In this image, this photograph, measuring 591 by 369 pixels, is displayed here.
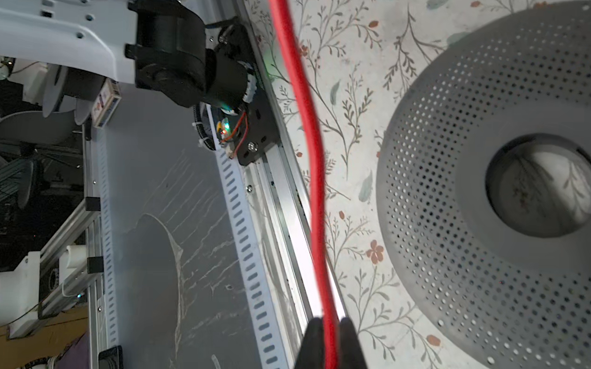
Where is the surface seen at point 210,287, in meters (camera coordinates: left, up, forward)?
(0.110, -0.126, 0.451)

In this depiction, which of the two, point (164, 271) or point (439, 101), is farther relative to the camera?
point (164, 271)

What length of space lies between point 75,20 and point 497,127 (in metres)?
0.356

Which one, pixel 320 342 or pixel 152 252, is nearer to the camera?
pixel 320 342

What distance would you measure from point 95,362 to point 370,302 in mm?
585

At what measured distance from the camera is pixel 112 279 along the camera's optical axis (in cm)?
64.4

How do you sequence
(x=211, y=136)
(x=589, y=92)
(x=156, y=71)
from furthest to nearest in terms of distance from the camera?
(x=211, y=136) → (x=156, y=71) → (x=589, y=92)

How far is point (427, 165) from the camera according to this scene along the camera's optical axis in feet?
0.662

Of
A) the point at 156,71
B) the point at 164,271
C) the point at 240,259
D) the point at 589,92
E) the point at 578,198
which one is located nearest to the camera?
the point at 589,92

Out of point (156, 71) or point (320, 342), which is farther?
point (156, 71)

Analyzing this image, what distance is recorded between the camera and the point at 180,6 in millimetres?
334

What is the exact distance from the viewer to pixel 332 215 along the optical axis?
33.1cm

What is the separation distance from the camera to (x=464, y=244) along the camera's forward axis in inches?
7.25

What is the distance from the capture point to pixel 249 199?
41.7cm

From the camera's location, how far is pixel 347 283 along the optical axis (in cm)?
31.2

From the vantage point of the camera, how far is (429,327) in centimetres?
25.7

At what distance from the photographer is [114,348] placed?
588 mm

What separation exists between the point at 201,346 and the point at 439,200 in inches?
15.02

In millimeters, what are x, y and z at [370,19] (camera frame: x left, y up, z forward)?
(-80, 166, 318)

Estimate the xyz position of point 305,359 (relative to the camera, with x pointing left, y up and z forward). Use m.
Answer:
(-0.003, -0.037, 0.076)

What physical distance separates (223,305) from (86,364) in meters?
0.479

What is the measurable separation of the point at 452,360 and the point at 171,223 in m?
0.431

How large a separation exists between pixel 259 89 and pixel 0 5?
239 mm
